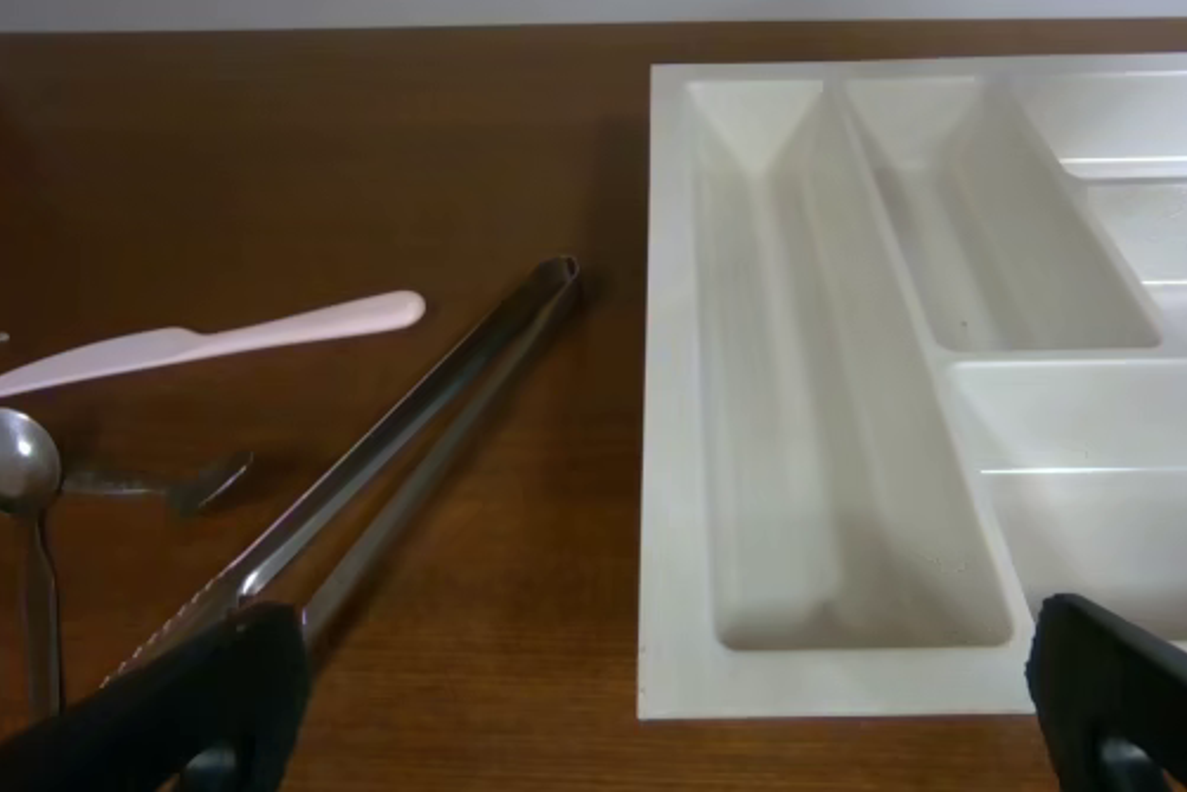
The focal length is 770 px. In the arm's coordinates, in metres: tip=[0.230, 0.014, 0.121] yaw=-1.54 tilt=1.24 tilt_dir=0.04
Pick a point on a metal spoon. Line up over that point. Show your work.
Metal spoon: pixel (13, 450)
Spot straight below the gripper: below the image
Gap right in the image ~ -0.234 m
Gap up in the image ~ 0.122 m
Image right, in the arm's axes = (cos(yaw), sin(yaw)) = (cos(-1.54), sin(-1.54)) = (0.031, -1.000)
Image up, in the arm's axes = (-sin(yaw), cos(yaw)) = (1.000, 0.031)
Move = gap right * image right + gap up * image up = -0.234 * (0.031, -1.000) + 0.122 * (1.000, 0.031) = (0.115, 0.238) m
Target = tip + move = (0.230, 0.014) + (0.115, 0.238) = (0.345, 0.252) m
Length of the move = sqrt(0.115**2 + 0.238**2) = 0.264 m
Lined up to begin with (within 0.02 m)? 0.264 >= 0.02, so no
